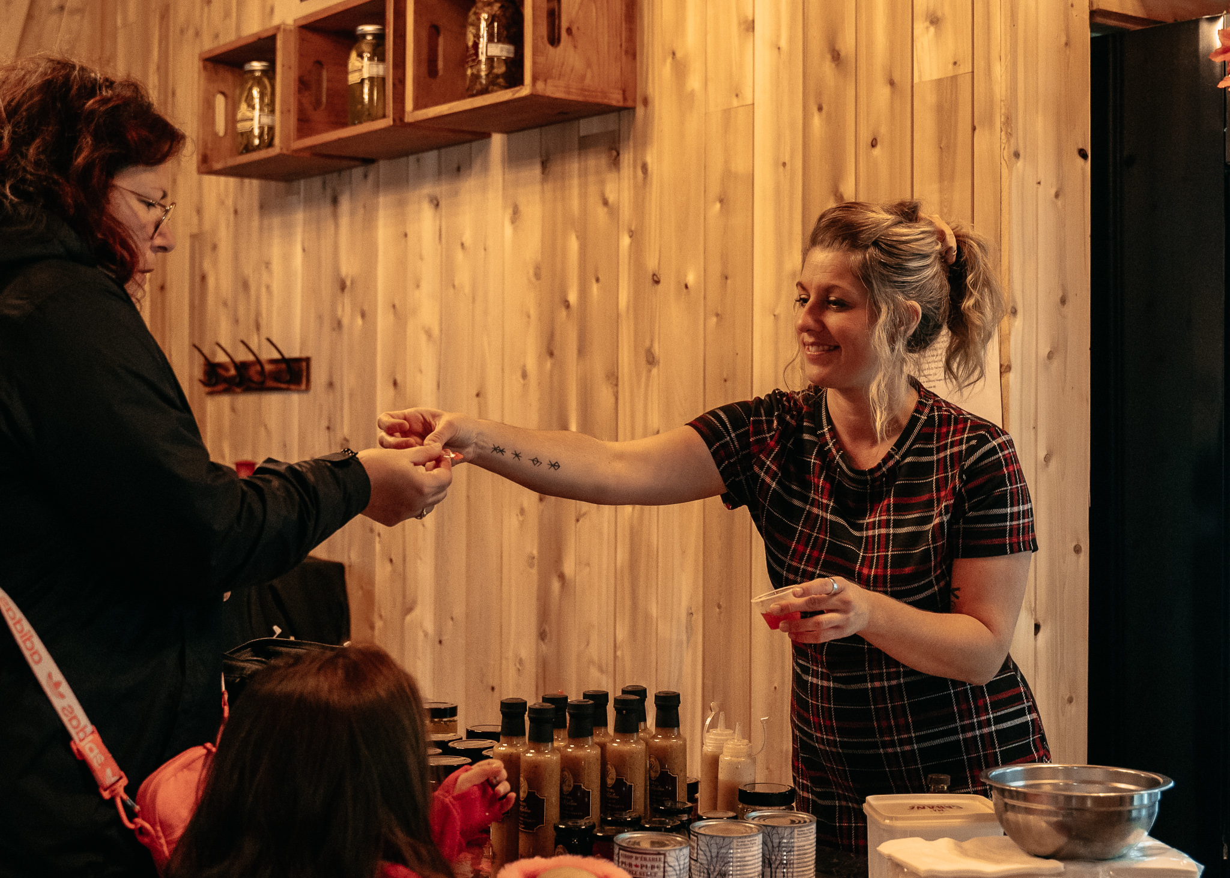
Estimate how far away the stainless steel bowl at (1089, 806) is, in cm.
128.2
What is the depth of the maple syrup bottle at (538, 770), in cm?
149.1
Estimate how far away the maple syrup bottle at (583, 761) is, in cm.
151.5
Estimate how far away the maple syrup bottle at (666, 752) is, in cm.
158.1
